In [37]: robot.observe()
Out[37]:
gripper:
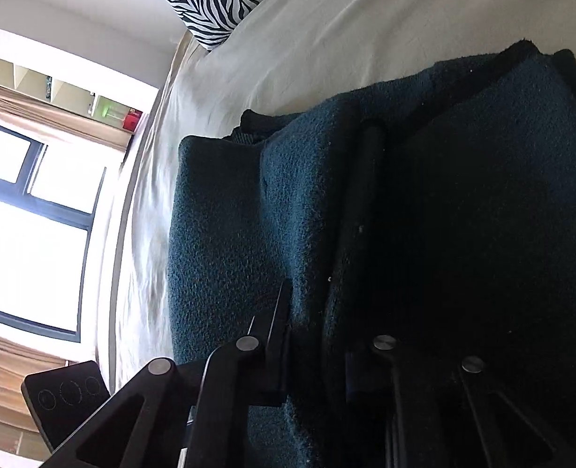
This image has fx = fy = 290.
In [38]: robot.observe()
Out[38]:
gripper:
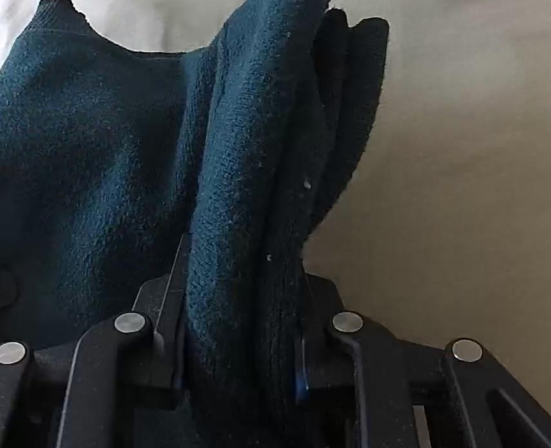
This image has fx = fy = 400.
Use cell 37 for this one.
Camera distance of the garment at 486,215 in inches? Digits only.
3.9
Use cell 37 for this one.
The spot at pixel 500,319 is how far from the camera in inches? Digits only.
3.4
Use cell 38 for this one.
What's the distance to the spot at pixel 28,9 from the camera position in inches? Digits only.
16.2
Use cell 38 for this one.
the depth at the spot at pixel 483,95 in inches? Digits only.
8.5
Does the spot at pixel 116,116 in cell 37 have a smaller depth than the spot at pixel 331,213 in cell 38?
No
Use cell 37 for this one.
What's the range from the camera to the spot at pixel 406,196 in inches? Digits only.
4.9
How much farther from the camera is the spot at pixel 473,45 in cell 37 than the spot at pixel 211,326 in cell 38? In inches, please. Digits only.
1.2
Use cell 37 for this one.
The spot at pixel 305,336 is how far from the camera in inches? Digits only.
3.7
